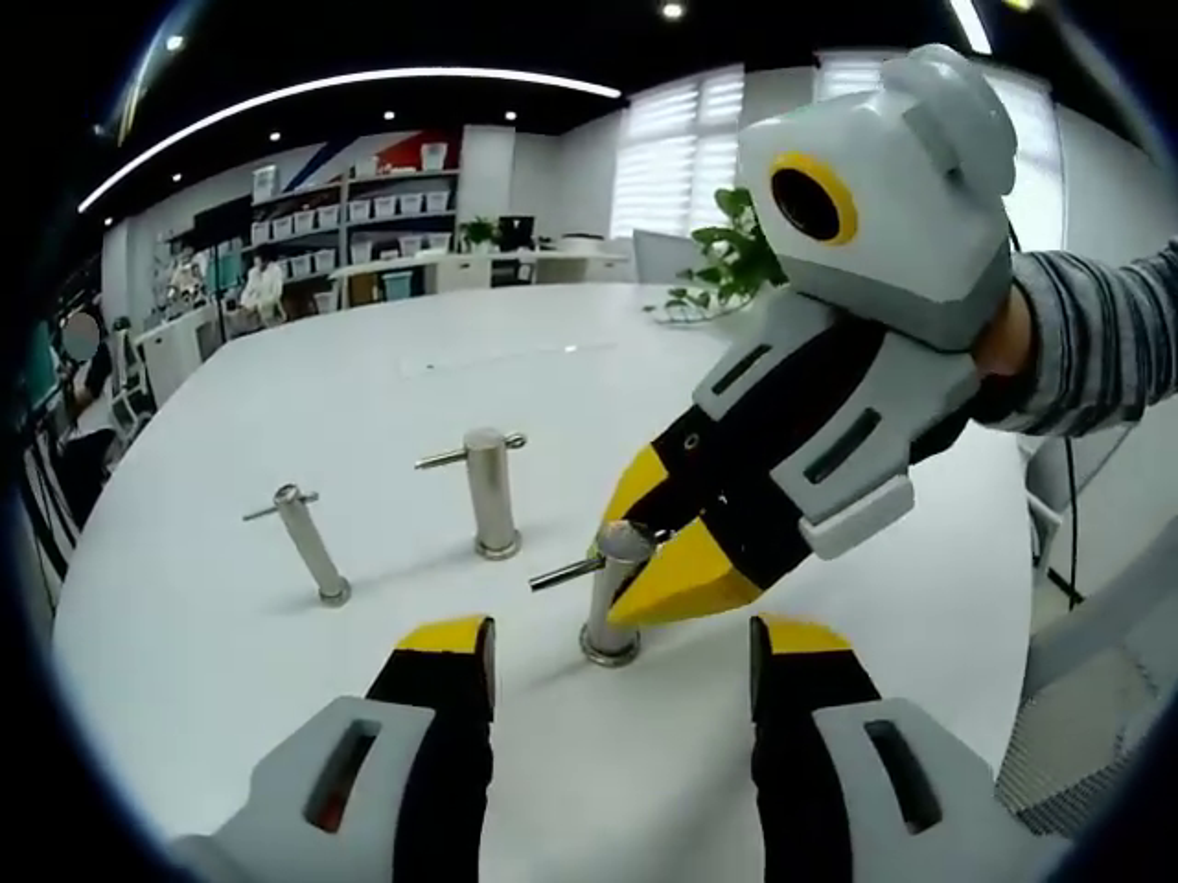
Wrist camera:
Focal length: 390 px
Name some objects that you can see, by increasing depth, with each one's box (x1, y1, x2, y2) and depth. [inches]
green potted plant: [664, 188, 788, 322]; 26.8 in
green potted plant: [460, 217, 497, 252]; 106.0 in
white window blind: [611, 68, 744, 237]; 111.6 in
white storage bin: [317, 204, 339, 230]; 119.5 in
white storage bin: [313, 250, 337, 272]; 128.9 in
white storage bin: [350, 241, 374, 265]; 136.8 in
white storage bin: [399, 193, 423, 215]; 139.1 in
teal bin: [381, 272, 412, 302]; 144.9 in
white storage bin: [425, 191, 449, 213]; 146.9 in
white storage bin: [398, 234, 425, 258]; 147.9 in

